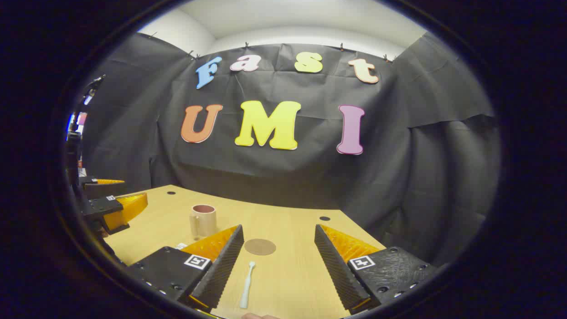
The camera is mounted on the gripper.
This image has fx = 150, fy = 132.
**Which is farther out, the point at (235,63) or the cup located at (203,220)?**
The point at (235,63).

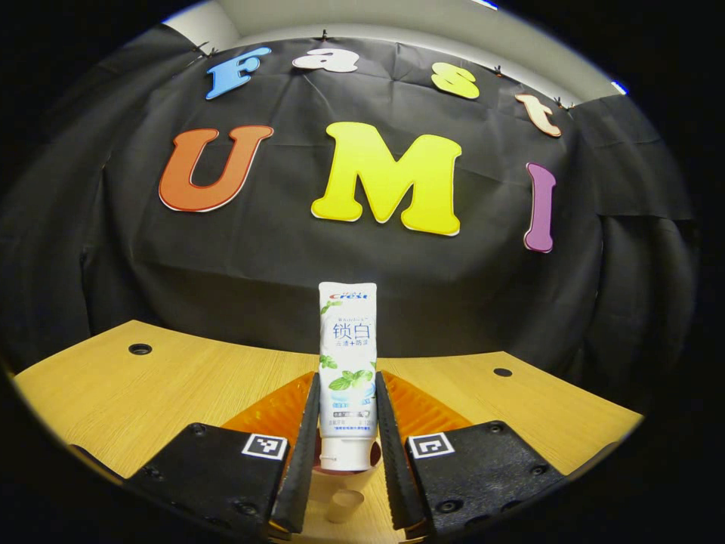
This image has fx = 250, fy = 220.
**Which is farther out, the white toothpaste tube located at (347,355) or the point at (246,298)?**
The point at (246,298).

